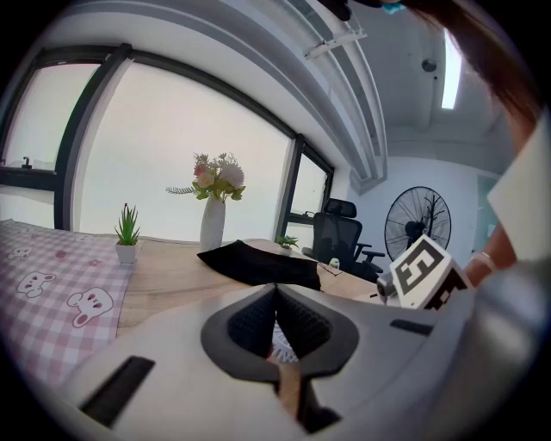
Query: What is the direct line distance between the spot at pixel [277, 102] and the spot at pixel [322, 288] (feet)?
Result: 4.1ft
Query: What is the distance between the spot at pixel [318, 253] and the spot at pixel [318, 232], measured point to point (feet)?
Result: 0.7ft
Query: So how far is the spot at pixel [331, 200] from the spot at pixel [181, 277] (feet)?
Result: 4.7ft
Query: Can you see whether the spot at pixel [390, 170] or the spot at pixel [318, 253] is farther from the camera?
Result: the spot at pixel [390, 170]
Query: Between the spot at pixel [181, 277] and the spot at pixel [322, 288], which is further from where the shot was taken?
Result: the spot at pixel [322, 288]
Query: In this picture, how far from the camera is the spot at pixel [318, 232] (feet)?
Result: 4.2ft
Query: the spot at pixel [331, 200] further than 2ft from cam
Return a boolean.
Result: true
